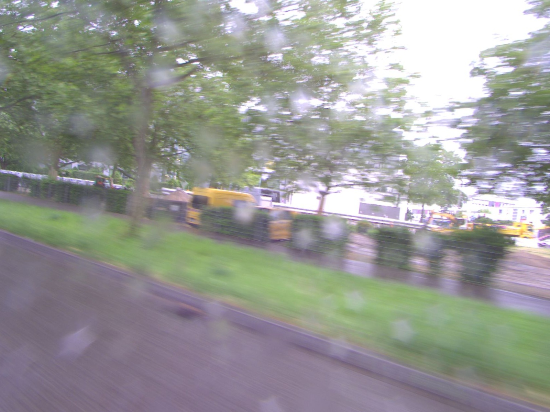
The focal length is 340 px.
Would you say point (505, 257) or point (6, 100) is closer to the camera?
point (505, 257)

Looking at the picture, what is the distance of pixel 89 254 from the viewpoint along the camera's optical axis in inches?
273

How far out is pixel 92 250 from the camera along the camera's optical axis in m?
7.30

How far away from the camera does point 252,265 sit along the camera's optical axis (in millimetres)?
8116

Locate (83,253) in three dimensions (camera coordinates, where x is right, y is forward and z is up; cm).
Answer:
(-388, 698, -93)

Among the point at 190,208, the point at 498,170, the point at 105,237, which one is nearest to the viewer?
the point at 105,237

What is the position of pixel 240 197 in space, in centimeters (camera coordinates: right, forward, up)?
(-212, 2112, 48)

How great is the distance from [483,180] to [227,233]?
12065 millimetres

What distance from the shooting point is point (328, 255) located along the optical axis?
13694 millimetres

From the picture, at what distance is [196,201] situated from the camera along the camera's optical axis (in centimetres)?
1981

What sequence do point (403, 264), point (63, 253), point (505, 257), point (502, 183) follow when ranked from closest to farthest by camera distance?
point (63, 253), point (505, 257), point (403, 264), point (502, 183)

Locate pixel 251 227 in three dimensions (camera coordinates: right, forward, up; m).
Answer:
(-1.10, 16.07, -0.99)

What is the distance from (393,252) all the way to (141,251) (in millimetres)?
8836

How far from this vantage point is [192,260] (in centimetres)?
766

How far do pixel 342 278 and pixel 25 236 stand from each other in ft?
25.6

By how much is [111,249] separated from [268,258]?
148 inches

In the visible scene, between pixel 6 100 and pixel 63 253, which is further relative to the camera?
pixel 6 100

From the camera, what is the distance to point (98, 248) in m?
7.48

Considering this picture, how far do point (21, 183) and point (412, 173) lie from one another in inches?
1242

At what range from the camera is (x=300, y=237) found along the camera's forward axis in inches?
577

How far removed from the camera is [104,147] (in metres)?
20.9

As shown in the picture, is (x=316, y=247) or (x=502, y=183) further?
(x=502, y=183)

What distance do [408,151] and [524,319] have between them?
8483 millimetres
